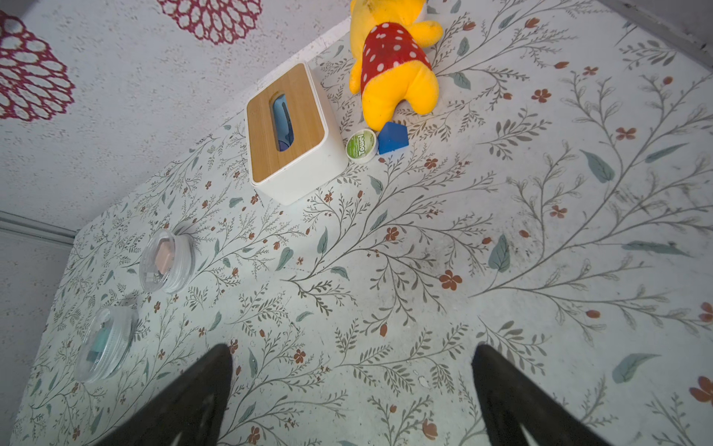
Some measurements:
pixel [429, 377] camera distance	22.2 centimetres
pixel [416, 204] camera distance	28.7 centimetres
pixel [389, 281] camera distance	26.8 centimetres
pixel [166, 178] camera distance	57.2 centimetres
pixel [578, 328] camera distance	19.2 centimetres
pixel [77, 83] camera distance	45.5 centimetres
